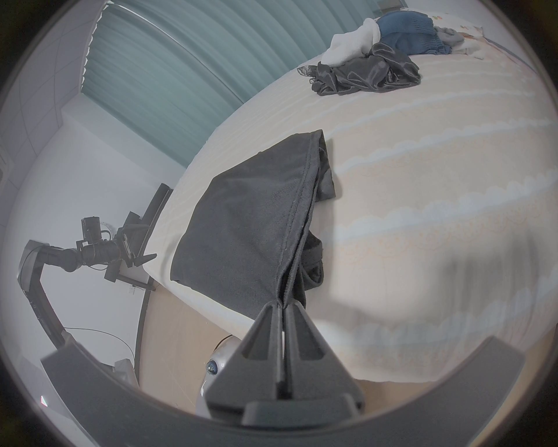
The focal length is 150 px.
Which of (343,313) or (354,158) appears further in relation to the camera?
(354,158)

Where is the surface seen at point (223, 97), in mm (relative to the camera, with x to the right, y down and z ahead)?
(-592, -1370, 1280)

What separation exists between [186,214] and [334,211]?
18.13 inches

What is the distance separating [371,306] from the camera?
77mm

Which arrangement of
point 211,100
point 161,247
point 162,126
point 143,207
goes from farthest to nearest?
point 143,207
point 162,126
point 211,100
point 161,247

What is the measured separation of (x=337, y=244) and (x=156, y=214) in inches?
102.38

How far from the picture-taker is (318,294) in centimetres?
10.2

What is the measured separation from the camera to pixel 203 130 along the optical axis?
5.487 ft

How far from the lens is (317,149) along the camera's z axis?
5.74 inches

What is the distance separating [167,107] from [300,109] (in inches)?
85.23

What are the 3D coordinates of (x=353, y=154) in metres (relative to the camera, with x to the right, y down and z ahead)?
(0.082, -0.075, 0.145)

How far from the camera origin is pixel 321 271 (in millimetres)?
107

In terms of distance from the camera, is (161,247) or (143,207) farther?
(143,207)

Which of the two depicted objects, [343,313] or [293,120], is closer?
[343,313]

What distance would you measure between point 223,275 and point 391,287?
0.154 meters

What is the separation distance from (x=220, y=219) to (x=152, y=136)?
2.735m

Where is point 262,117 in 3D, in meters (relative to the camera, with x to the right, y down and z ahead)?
(-0.051, -0.346, 0.429)

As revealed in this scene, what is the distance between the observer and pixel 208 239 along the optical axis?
209 millimetres

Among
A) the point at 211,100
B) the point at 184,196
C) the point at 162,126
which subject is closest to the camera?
the point at 184,196

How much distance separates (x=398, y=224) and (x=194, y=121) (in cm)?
228.4

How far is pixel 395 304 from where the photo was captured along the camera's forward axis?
69mm

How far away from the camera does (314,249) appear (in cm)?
11.2

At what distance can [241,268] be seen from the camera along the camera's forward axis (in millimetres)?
144
